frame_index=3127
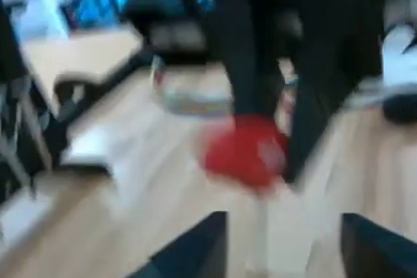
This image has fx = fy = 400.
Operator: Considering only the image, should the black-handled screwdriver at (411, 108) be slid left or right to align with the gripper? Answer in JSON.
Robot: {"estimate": "left"}
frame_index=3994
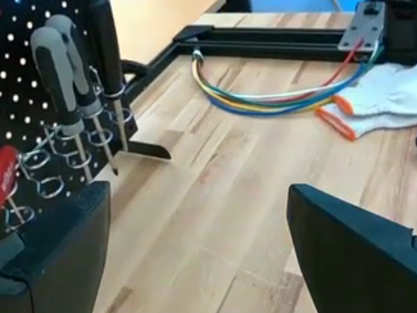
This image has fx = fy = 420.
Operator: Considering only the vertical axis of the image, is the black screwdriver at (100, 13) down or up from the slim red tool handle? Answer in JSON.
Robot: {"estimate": "up"}
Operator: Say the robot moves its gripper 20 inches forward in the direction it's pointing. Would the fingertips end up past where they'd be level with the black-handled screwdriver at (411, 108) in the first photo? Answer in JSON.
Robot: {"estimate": true}
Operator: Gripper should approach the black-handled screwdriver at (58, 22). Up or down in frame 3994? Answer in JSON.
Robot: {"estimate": "up"}
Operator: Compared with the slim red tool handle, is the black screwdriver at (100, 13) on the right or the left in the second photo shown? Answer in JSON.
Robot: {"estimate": "right"}
